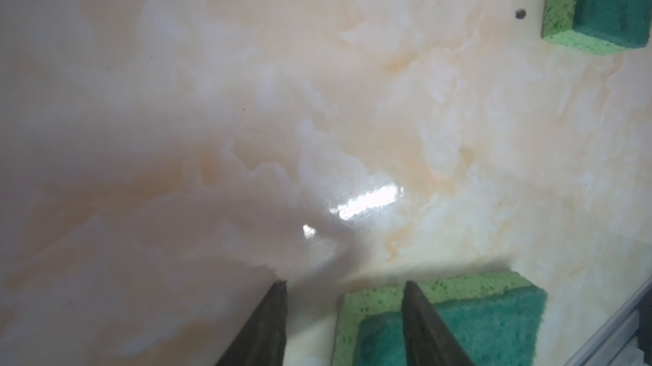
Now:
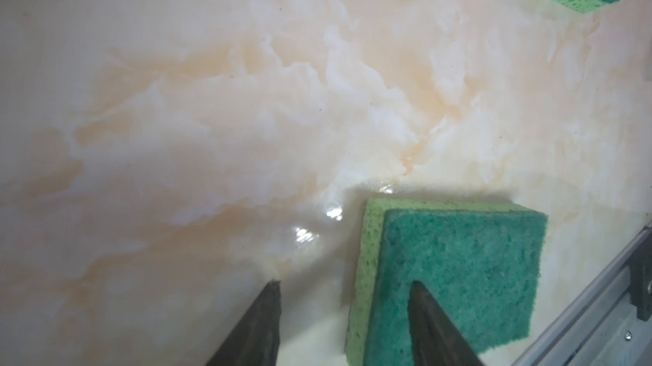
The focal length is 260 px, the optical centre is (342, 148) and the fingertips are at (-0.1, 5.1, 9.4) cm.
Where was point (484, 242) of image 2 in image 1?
[473, 335]
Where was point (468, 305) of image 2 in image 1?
out of view
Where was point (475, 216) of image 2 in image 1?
[464, 310]
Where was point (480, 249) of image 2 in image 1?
[468, 343]
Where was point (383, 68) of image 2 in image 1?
[365, 153]
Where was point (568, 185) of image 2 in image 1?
[575, 239]
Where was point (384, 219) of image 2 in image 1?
[359, 330]
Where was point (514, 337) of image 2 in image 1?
out of view
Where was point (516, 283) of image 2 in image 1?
out of view
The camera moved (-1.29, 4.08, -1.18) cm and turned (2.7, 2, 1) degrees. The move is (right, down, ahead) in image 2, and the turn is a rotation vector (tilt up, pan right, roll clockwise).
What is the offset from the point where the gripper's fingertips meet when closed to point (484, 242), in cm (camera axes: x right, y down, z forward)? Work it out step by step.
Same point in image 1: (473, 335)
Lens distortion: small
Without the rotation = (473, 335) rotated by (-2.7, -2, -1) degrees = (470, 348)
Parallax in y = 348 - 242 = 106 px
Pixels from centre = 348 - 148 = 200 px
Depth = (focal length * move down - pixels from centre * move ahead) / parallax = (260 * 4.08 - 200 * (-1.18)) / 106 = (1060.8 - (-236)) / 106 = 1296.8 / 106 = 12.2 cm
Right of the camera ~ 6.7 cm
Down from the camera ~ 4.2 cm
From the fingertips = (right, down, depth) - fingertips = (6.7, 4.2, 12.2) - (-0.1, 5.1, 9.4) = (6.8, -0.9, 2.8) cm
Between the fingers? no
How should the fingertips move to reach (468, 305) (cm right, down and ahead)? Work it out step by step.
Same point in image 1: out of view, so can't triangulate
Estimated depth ~ 13.1 cm
Right of the camera ~ 6.4 cm
Down from the camera ~ 7.4 cm
From the fingertips = (right, down, depth) - fingertips = (6.4, 7.4, 13.1) - (-0.1, 5.1, 9.4) = (6.5, 2.3, 3.7) cm
Between the fingers? no
